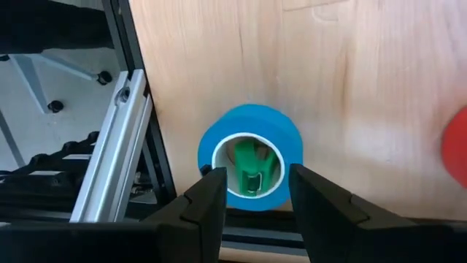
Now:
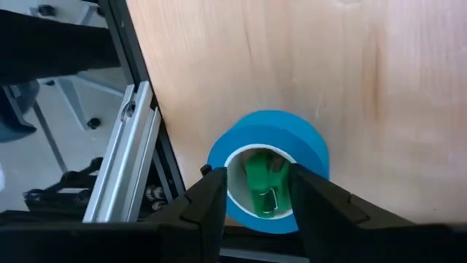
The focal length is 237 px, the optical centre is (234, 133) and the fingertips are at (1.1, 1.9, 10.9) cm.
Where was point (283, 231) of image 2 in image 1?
[264, 209]
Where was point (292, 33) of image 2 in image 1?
[279, 40]
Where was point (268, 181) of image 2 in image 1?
[257, 167]
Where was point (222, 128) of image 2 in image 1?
[212, 117]
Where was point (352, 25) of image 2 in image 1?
[328, 39]
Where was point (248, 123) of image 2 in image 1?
[237, 115]
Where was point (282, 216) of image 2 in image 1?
[262, 192]
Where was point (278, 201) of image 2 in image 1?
[262, 183]
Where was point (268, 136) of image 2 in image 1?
[254, 127]
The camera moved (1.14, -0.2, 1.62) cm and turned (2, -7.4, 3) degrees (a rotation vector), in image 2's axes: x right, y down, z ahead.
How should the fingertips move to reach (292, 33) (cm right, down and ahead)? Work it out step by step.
Same point in image 1: (279, 40)
Lens distortion: small
With the camera's turn undone = (279, 40) rotated by (-2, 7.4, -3) degrees = (306, 44)
Parallax in x = 306 − 292 = 14 px
Pixels from centre = 306 − 234 = 72 px
Depth = (focal length × move right − pixels from centre × move ahead) ÷ parallax = (237 × 1.14 − 72 × 1.62) ÷ 14 = (270.18 − 116.64) ÷ 14 = 153.54 ÷ 14 = 11.0 cm
Right of the camera = (x − centre x) × depth ÷ focal length = (292 − 234) × 11.0 ÷ 237 = 2.7 cm
Down from the camera = (y − centre y) × depth ÷ focal length = (33 − 133) × 11.0 ÷ 237 = -4.6 cm
Offset = (right, down, depth) − fingertips = (2.7, -4.6, 11.0) − (1.1, 1.9, 10.9) = (1.6, -6.5, 0.1) cm
Between the fingers? no
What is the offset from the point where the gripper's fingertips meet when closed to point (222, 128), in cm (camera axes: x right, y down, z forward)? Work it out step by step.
Same point in image 1: (212, 117)
Lens distortion: small
With the camera's turn undone = (212, 117) rotated by (-2, 7.4, -3) degrees = (242, 126)
Parallax in x = 242 − 222 = 20 px
Pixels from centre = 242 − 234 = 8 px
Depth = (focal length × move right − pixels from centre × move ahead) ÷ parallax = (237 × 1.14 − 8 × 1.62) ÷ 20 = (270.18 − 12.96) ÷ 20 = 257.22 ÷ 20 = 12.9 cm
Right of the camera = (x − centre x) × depth ÷ focal length = (222 − 234) × 12.9 ÷ 237 = -0.7 cm
Down from the camera = (y − centre y) × depth ÷ focal length = (128 − 133) × 12.9 ÷ 237 = -0.3 cm
Offset = (right, down, depth) − fingertips = (-0.7, -0.3, 12.9) − (1.1, 1.9, 10.9) = (-1.8, -2.2, 2.0) cm
Between the fingers? no
